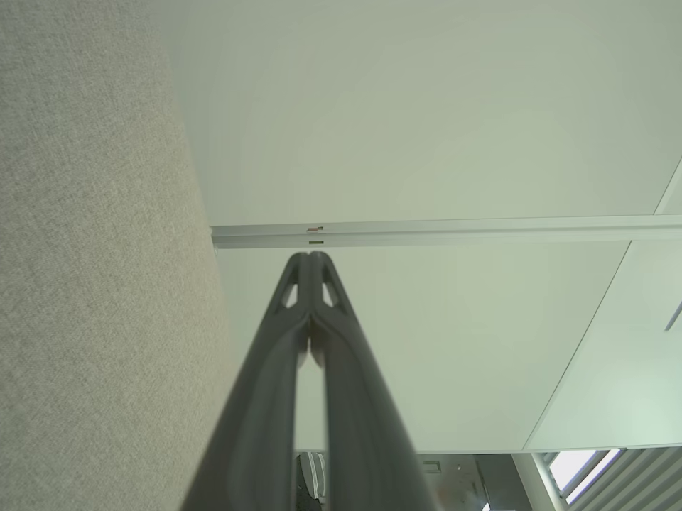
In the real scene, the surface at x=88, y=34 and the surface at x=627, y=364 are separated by 139.3 centimeters, point to point.
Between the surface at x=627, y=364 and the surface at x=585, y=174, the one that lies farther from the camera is the surface at x=627, y=364.
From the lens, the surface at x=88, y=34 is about 18.1 centimeters away.
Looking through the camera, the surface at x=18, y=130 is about 13.4 centimeters away.
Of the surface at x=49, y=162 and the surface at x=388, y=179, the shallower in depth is the surface at x=49, y=162.
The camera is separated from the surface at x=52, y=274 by 15.3 centimeters.
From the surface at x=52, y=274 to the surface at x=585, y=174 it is 88.0 centimeters.
